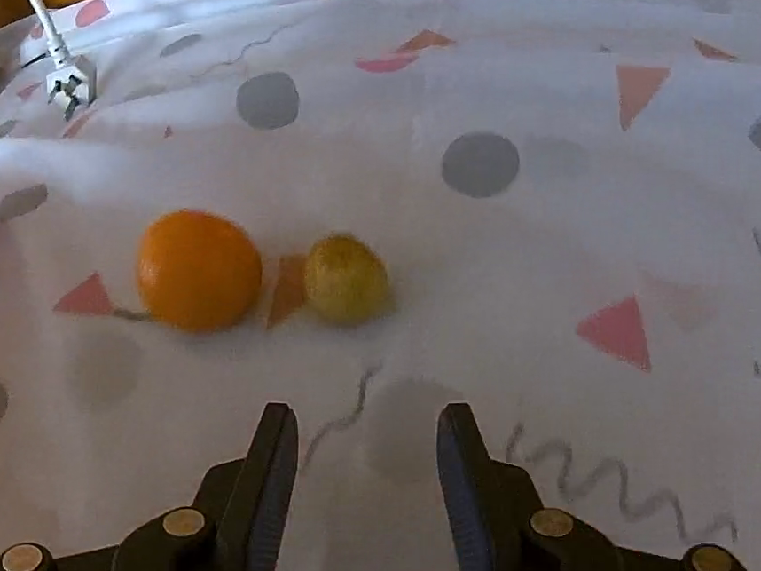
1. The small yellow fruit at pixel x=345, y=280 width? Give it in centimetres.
2.4 cm
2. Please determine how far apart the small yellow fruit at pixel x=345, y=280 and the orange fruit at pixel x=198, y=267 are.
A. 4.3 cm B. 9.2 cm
A
